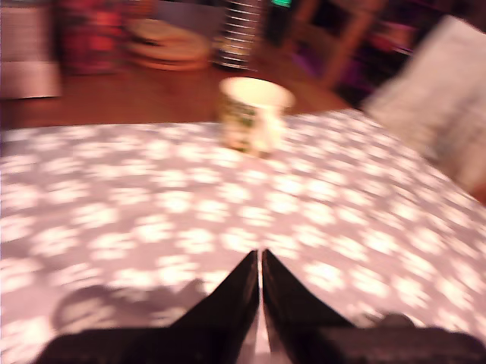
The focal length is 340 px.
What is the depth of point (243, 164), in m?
0.440
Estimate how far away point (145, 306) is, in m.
0.269
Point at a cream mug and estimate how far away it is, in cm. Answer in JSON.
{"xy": [245, 113], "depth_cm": 42.2}
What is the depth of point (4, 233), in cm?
29.3
